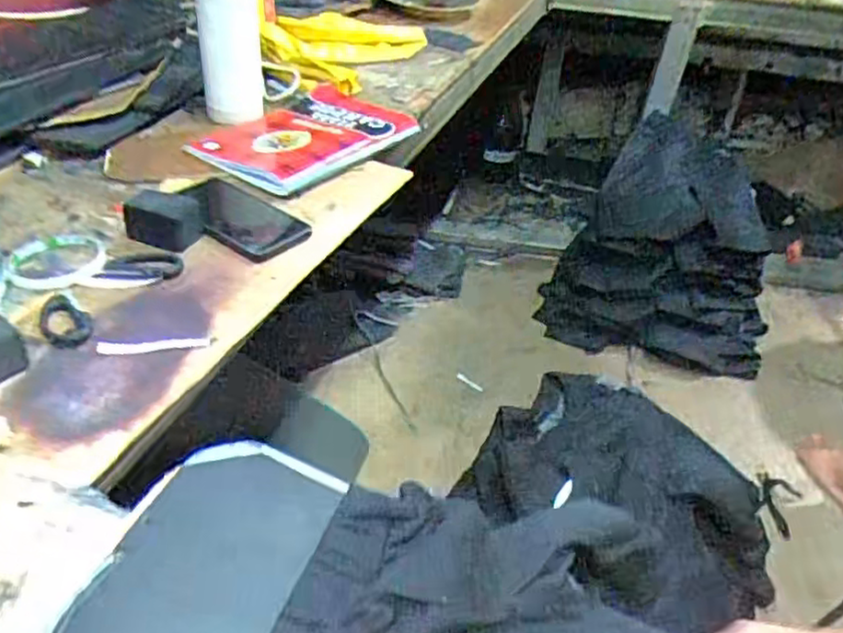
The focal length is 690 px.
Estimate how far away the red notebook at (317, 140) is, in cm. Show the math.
Edge pixels: (185, 151), (419, 127)
Physical span ≈ 30.5 cm
Apparent span = √((419 − 185)² + (151 − 127)²) = 235 px
Distance = focal length × physical span ÷ apparent span = 690 × 30.5 ÷ 235 = 89.6 cm
